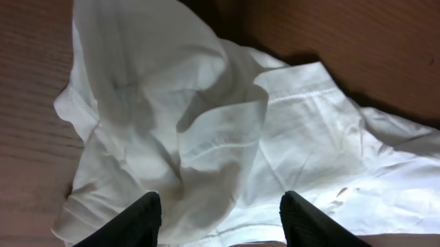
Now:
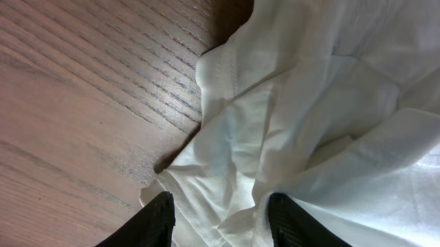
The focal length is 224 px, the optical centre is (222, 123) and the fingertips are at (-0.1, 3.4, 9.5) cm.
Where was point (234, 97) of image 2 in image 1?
[97, 121]
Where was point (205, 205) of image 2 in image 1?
[108, 211]
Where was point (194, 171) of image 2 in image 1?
[89, 189]
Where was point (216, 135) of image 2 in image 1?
[93, 154]
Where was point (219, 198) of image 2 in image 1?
[117, 201]
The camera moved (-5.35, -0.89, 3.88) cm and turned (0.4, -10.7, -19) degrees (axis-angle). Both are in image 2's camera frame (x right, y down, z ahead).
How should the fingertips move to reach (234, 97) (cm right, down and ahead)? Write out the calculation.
Match in image 1: (97, 121)
Lens distortion: small
Without the rotation = (97, 121) rotated by (-0.4, 10.7, 19) degrees = (153, 92)
Shift in x = 153 - 234 = -81 px
Pixels from centre = 153 - 222 = -69 px
Depth = (focal length × move right - pixels from centre × move ahead) / shift = (224 × (-5.35) - (-69) × 3.88) / (-81) = (-1198.4 - (-267.72)) / (-81) = -930.68 / (-81) = 11.5 cm
Right of the camera = (x - centre x) × depth / focal length = (234 - 222) × 11.5 / 224 = 0.6 cm
Down from the camera = (y - centre y) × depth / focal length = (97 - 123) × 11.5 / 224 = -1.3 cm
Offset = (right, down, depth) - fingertips = (0.6, -1.3, 11.5) - (-0.1, 3.4, 9.5) = (0.7, -4.7, 2.0) cm
Between the fingers? no
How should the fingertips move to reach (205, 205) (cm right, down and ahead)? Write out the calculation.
Match in image 1: (108, 211)
Lens distortion: small
Without the rotation = (108, 211) rotated by (-0.4, 10.7, 19) degrees = (136, 173)
Shift in x = 136 - 205 = -69 px
Pixels from centre = 136 - 222 = -86 px
Depth = (focal length × move right - pixels from centre × move ahead) / shift = (224 × (-5.35) - (-86) × 3.88) / (-69) = (-1198.4 - (-333.68)) / (-69) = -864.72 / (-69) = 12.5 cm
Right of the camera = (x - centre x) × depth / focal length = (205 - 222) × 12.5 / 224 = -0.9 cm
Down from the camera = (y - centre y) × depth / focal length = (205 - 123) × 12.5 / 224 = 4.6 cm
Offset = (right, down, depth) - fingertips = (-0.9, 4.6, 12.5) - (-0.1, 3.4, 9.5) = (-0.8, 1.2, 3.0) cm
Between the fingers? no
